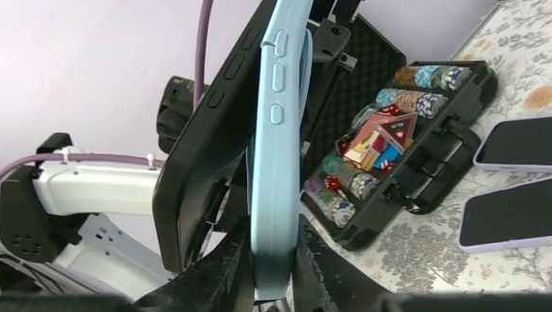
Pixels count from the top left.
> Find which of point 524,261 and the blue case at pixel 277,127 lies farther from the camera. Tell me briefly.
I'd go with point 524,261.
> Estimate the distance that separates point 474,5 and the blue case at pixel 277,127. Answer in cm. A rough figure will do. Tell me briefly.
My estimate is 87 cm.
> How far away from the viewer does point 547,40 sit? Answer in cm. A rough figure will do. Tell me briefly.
Its depth is about 59 cm.
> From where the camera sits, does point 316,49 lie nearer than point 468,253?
yes
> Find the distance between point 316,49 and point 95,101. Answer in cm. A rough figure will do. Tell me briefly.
They're about 62 cm apart.
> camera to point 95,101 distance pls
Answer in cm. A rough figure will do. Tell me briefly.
77 cm, roughly.
